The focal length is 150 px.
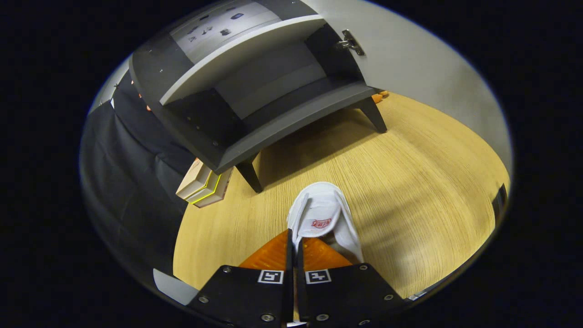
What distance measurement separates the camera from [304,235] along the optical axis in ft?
0.408

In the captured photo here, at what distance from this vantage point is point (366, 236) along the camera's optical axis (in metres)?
0.151

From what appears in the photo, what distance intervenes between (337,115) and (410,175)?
0.281m

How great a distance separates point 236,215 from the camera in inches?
11.89

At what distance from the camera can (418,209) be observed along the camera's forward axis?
132 millimetres

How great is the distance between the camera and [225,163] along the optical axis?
0.755 ft

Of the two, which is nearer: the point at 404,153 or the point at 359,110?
the point at 404,153

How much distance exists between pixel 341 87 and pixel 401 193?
22.7 centimetres

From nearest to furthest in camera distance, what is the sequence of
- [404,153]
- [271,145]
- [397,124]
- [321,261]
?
[321,261] → [404,153] → [397,124] → [271,145]

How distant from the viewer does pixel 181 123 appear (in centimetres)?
18.9

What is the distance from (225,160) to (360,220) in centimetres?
23.8

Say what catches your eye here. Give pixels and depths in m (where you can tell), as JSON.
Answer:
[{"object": "pale shelf", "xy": [246, 52]}, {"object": "light wood floor", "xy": [410, 173], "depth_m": 0.170}, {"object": "metal hinge", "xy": [350, 43]}, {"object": "cabinet", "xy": [255, 91], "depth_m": 0.372}]

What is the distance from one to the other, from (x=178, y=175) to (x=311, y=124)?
2.654ft

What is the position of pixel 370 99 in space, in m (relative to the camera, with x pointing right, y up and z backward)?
(0.131, 0.141, -0.208)

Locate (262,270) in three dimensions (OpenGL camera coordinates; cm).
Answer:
(-2.0, -6.8, -6.7)

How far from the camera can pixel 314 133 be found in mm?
368

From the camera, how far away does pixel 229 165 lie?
0.231 meters

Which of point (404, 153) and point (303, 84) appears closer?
point (404, 153)
